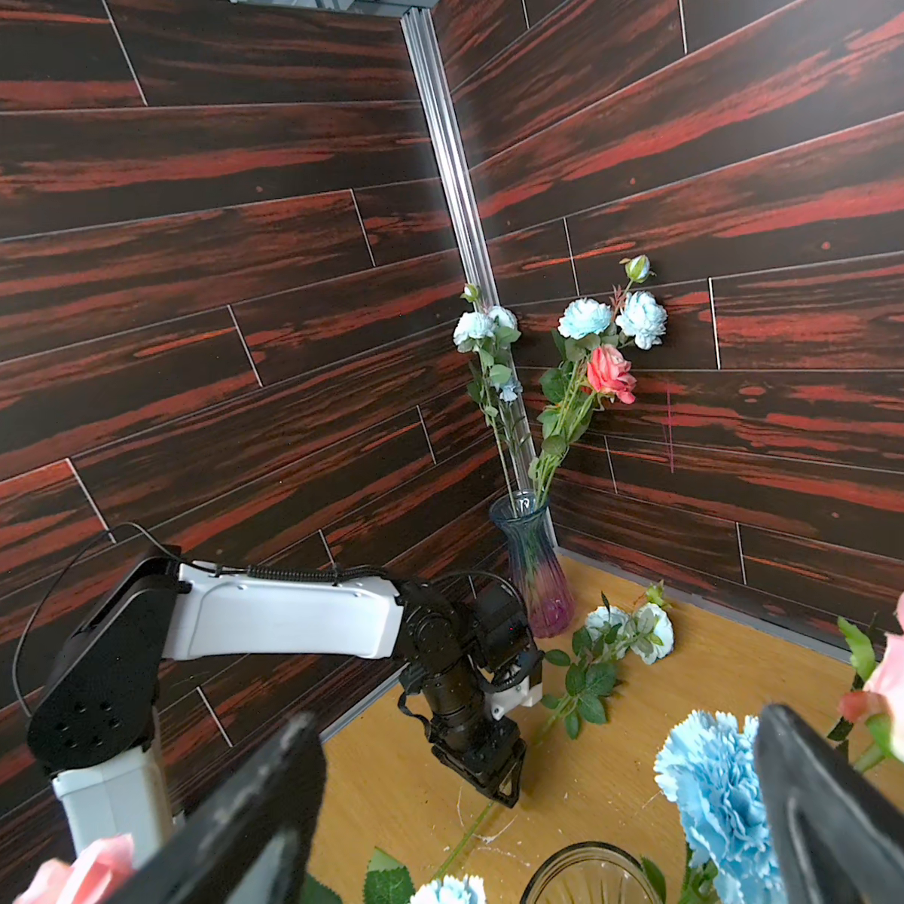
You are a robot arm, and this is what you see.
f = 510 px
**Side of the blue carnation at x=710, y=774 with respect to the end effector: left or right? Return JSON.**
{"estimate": "right"}

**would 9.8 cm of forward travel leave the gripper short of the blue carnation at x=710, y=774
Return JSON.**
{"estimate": false}

